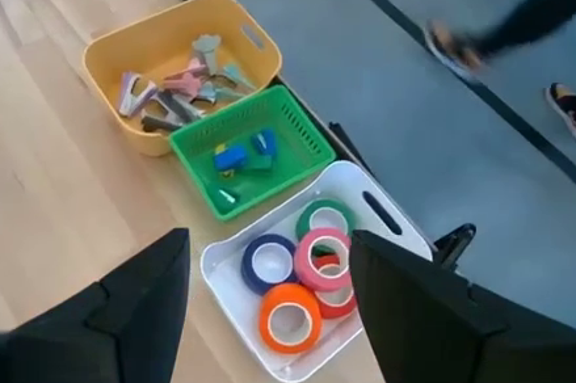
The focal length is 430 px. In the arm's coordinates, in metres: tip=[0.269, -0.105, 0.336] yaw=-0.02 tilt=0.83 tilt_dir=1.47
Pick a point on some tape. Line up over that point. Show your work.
Tape: pixel (290, 310)
Going straight down, the gripper lands at: (214, 353)
Error right in the picture ≈ 0.071 m
Error up in the picture ≈ 0.036 m
Picture right, in the arm's axes = (cos(yaw), sin(yaw)) = (cos(-0.02), sin(-0.02)) = (1.000, -0.020)
Picture up, in the arm's axes = (-sin(yaw), cos(yaw)) = (0.020, 1.000)
Move = error right · picture right + error up · picture up = 0.071 · (1.000, -0.020) + 0.036 · (0.020, 1.000) = (0.072, 0.035) m
New position = tip + move = (0.269, -0.105) + (0.072, 0.035) = (0.341, -0.070) m
Distance to move = √(0.072² + 0.035²) = 0.080 m
Lined up to begin with (within 0.02 m)? 0.080 ≥ 0.02, so no
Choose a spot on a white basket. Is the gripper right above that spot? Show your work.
White basket: pixel (343, 182)
Going straight down, the gripper lands at: (214, 353)
Error right in the picture ≈ 0.133 m
Error up in the picture ≈ 0.167 m
Picture right, in the arm's axes = (cos(yaw), sin(yaw)) = (cos(-0.02), sin(-0.02)) = (1.000, -0.020)
Picture up, in the arm's axes = (-sin(yaw), cos(yaw)) = (0.020, 1.000)
Move = error right · picture right + error up · picture up = 0.133 · (1.000, -0.020) + 0.167 · (0.020, 1.000) = (0.136, 0.164) m
New position = tip + move = (0.269, -0.105) + (0.136, 0.164) = (0.405, 0.059) m
Distance to move = √(0.136² + 0.164²) = 0.213 m
Lined up (within 0.02 m)? 0.213 ≥ 0.02, so no
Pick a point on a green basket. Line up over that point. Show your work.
Green basket: pixel (267, 110)
Going straight down, the gripper lands at: (214, 353)
Error right in the picture ≈ 0.057 m
Error up in the picture ≈ 0.270 m
Picture right, in the arm's axes = (cos(yaw), sin(yaw)) = (cos(-0.02), sin(-0.02)) = (1.000, -0.020)
Picture up, in the arm's axes = (-sin(yaw), cos(yaw)) = (0.020, 1.000)
Move = error right · picture right + error up · picture up = 0.057 · (1.000, -0.020) + 0.270 · (0.020, 1.000) = (0.062, 0.269) m
New position = tip + move = (0.269, -0.105) + (0.062, 0.269) = (0.331, 0.164) m
Distance to move = √(0.062² + 0.269²) = 0.276 m
Lined up to begin with (within 0.02 m)? 0.276 ≥ 0.02, so no
